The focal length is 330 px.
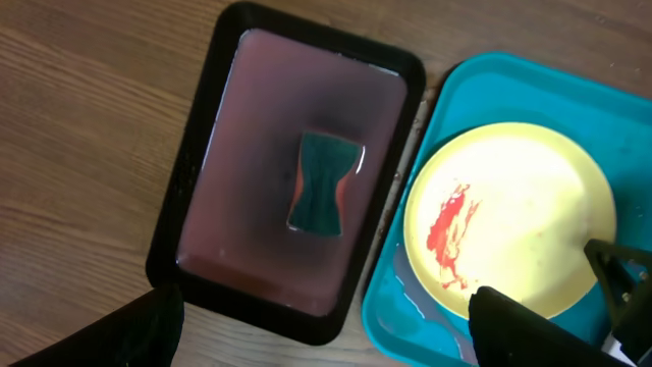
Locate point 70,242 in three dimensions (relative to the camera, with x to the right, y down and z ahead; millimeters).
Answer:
(-267, 60, 341)

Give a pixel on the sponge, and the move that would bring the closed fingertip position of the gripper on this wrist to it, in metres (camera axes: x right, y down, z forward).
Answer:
(325, 182), offset (-0.001, -0.035, 0.203)

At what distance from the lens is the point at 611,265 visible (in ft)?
0.929

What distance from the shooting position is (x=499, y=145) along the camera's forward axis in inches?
12.08

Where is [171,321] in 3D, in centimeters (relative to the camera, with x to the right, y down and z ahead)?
(-4.2, 3.7, 8.8)

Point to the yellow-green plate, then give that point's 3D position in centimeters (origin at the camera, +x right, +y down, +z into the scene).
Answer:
(520, 213), at (18.5, 2.8, 31.6)

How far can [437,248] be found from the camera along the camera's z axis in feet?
1.054

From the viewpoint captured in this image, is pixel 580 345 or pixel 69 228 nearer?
pixel 580 345

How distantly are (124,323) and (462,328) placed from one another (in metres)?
0.335

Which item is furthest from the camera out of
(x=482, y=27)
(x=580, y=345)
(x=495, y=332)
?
(x=482, y=27)

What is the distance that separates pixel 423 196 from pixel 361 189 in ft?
0.197

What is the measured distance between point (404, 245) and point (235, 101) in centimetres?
21.7

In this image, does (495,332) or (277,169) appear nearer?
(495,332)

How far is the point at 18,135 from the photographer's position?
0.337 metres

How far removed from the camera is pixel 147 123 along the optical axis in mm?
330

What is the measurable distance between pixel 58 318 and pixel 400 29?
0.460 meters

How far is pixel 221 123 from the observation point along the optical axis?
12.80 inches

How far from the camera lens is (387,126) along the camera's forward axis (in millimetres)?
318

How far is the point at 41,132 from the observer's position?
0.336 meters
